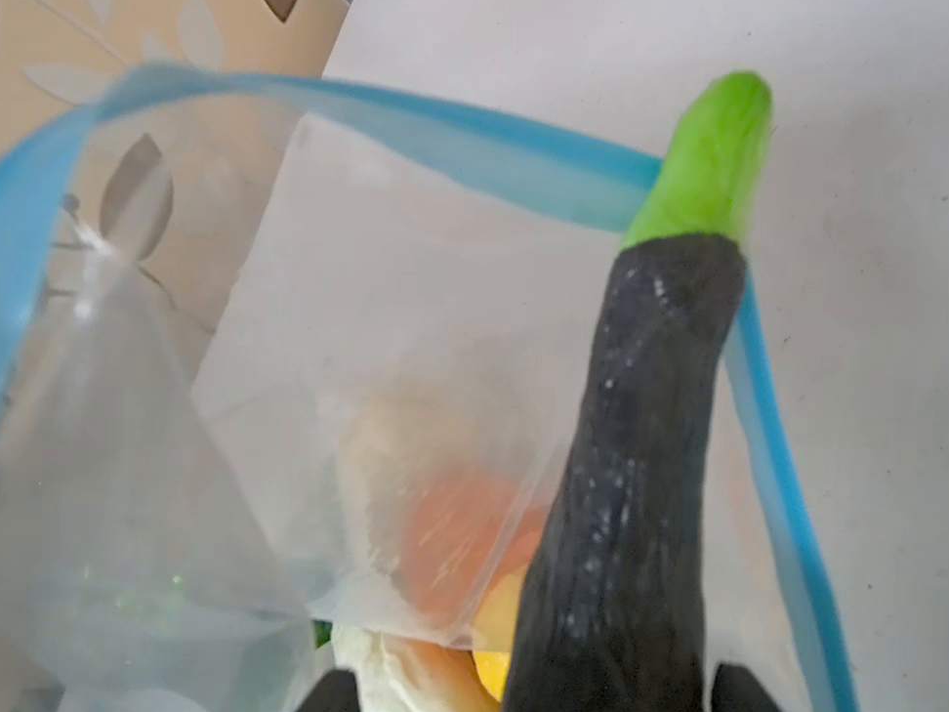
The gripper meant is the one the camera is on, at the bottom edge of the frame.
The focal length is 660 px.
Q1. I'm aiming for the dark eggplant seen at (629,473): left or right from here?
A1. Right.

